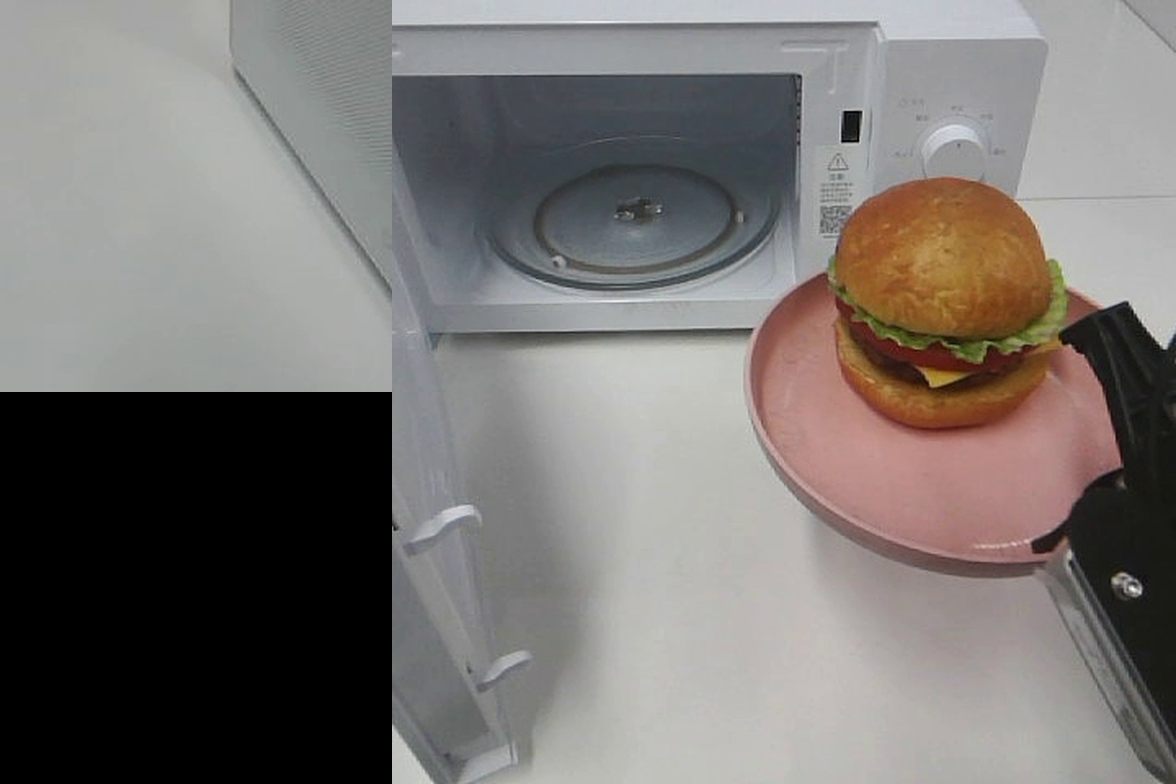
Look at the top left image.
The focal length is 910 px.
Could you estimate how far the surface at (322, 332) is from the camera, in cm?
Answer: approx. 41 cm
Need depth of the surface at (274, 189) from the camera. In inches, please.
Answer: approx. 18 in
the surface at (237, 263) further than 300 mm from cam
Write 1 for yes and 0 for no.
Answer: 1
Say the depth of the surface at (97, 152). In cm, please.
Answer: approx. 49 cm
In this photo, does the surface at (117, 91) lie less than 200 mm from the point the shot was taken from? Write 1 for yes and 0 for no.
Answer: 0
